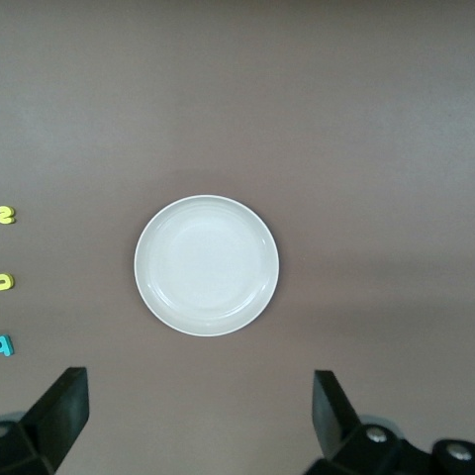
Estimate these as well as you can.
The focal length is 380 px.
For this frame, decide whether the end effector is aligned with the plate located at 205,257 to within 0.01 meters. no
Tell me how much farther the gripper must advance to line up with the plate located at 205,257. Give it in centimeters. 38.0 centimeters from the fingertips.
